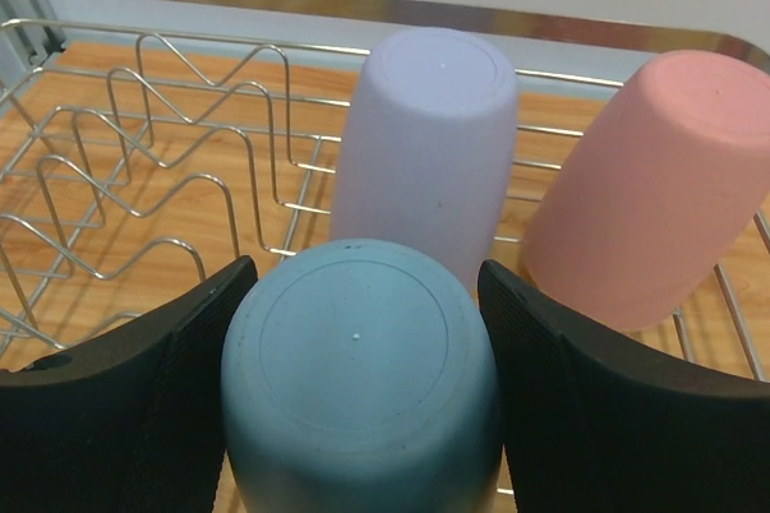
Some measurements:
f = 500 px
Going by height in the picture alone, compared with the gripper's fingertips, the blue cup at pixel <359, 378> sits lower.
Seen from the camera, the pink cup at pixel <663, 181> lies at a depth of 0.166 metres.
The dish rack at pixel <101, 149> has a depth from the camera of 0.326 metres.
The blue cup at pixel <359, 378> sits 0.060 metres from the gripper's fingertips.
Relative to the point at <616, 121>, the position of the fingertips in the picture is lower.
